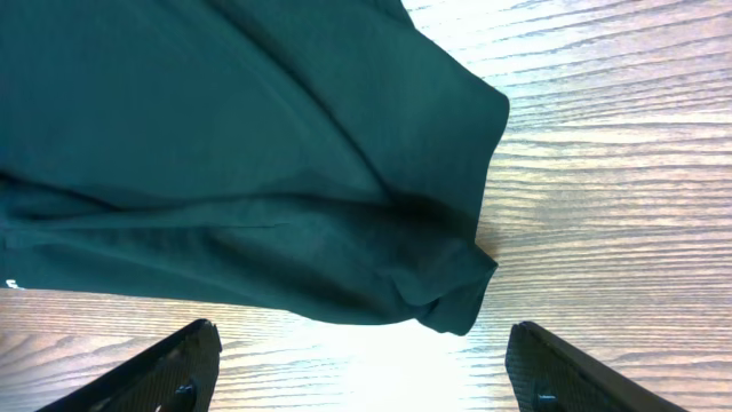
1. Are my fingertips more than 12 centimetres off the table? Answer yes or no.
Yes
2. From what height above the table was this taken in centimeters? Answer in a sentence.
It's 26.4 centimetres up.
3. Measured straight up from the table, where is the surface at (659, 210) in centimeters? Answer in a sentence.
It's 0.0 centimetres up.
